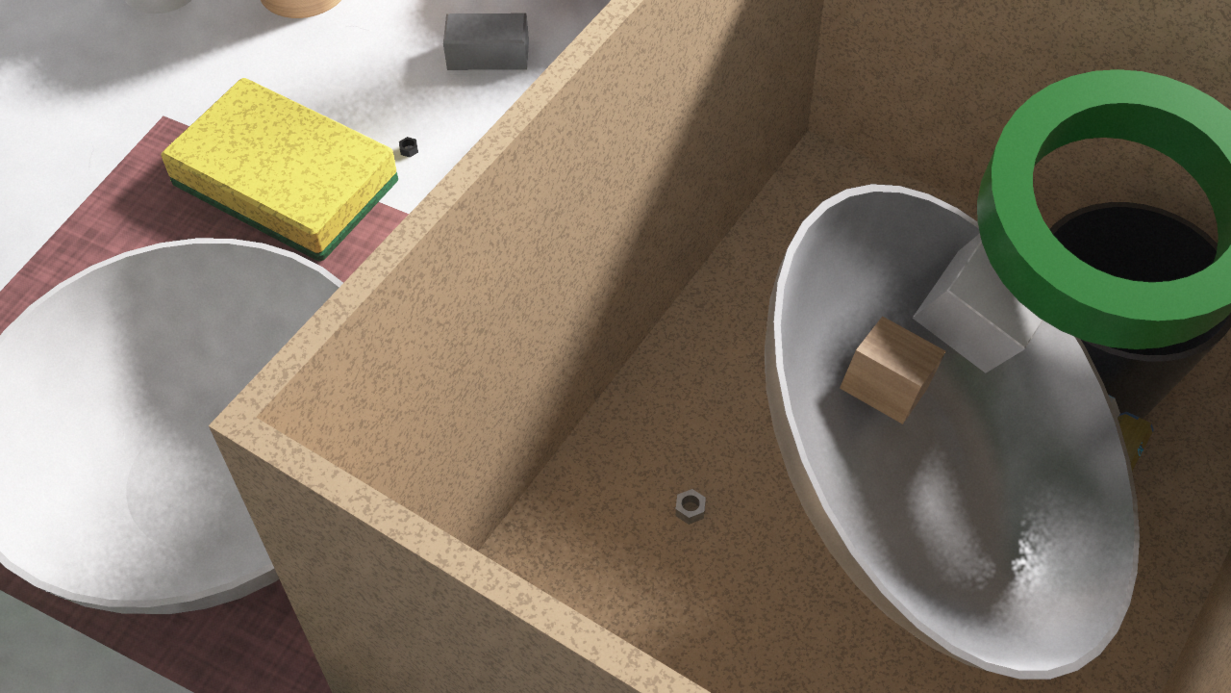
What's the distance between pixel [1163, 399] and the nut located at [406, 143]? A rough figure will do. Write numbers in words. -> four hundred eleven millimetres
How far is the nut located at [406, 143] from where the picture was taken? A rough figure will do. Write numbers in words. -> eight hundred seven millimetres
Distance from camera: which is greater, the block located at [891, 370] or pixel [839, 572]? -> pixel [839, 572]
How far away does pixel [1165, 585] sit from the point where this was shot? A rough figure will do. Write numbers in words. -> six hundred forty-seven millimetres
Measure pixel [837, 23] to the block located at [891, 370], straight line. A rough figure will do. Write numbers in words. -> two hundred fifty-six millimetres
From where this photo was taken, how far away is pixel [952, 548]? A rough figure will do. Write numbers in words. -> five hundred sixty-four millimetres
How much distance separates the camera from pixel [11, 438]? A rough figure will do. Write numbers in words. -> six hundred sixty-one millimetres
